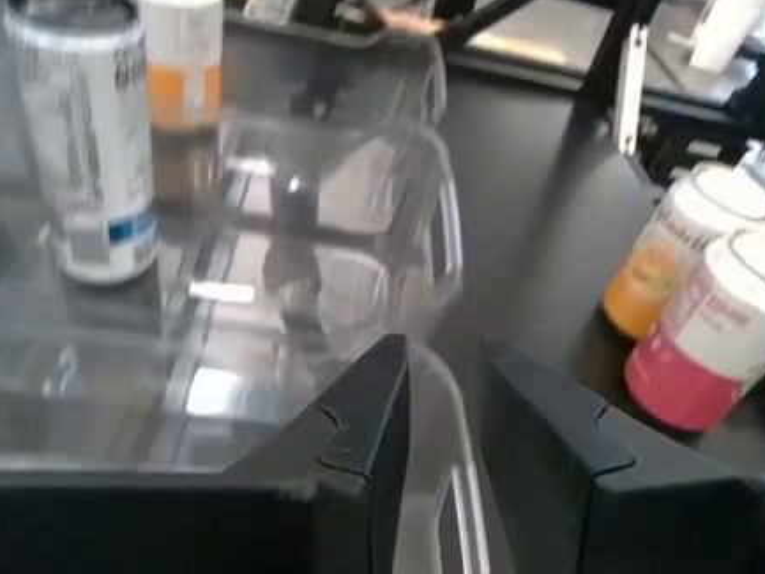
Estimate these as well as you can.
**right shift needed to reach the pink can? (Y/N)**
Y

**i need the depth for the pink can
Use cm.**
28.8

